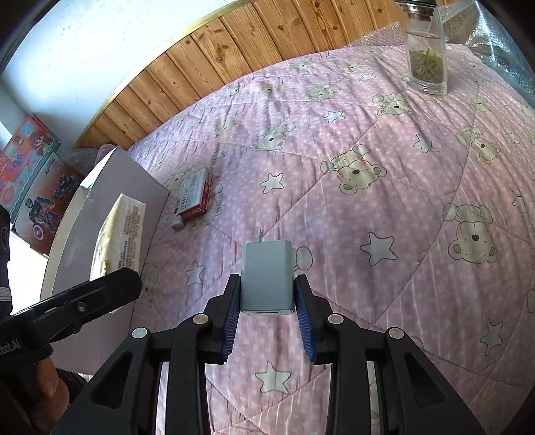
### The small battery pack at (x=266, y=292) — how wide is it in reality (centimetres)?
roughly 2.9 cm

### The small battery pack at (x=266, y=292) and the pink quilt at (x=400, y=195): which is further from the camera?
The pink quilt, it's more distant.

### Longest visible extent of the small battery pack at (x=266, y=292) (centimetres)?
4.3 cm, roughly.

